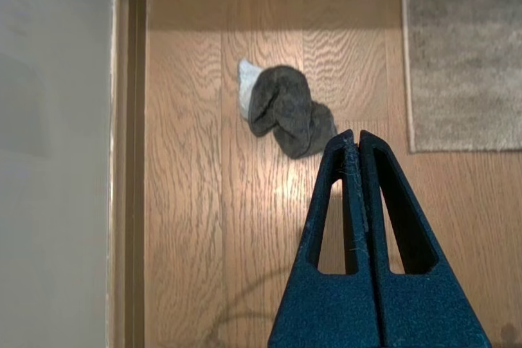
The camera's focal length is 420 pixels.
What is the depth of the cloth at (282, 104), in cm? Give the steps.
True span ≈ 10.6 cm
Endpoints: (249, 129), (308, 85)
Apparent span = √((308 − 249)² + (129 − 85)²) = 74 px
Distance from the camera = focal length × true span / apparent span = 420 × 10.6 / 74 = 60.2 cm
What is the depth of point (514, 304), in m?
0.625
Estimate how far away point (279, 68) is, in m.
0.573
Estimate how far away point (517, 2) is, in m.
0.644
